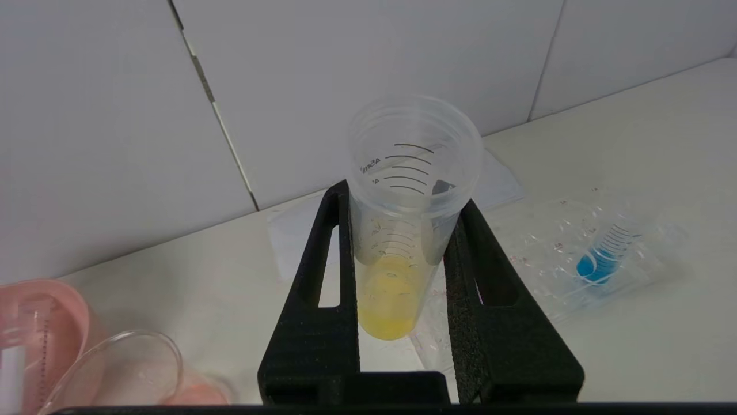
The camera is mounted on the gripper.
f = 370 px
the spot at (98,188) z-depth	36 cm
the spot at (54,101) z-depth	30 cm
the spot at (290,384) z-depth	7 cm
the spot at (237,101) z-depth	36 cm
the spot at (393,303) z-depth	13 cm
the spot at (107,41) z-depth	28 cm
